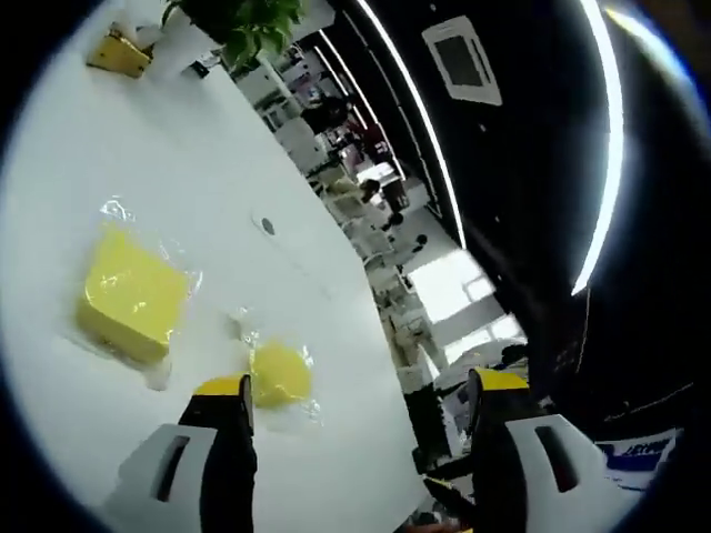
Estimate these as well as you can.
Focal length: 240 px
So how far away from us is point (287, 268) in this picture, in inches? 18.0 inches
So how far away from us is point (163, 204) in this picture, in inches? 7.9 inches
So how far away from us is point (420, 331) in this picture, in inches? 195.8 inches
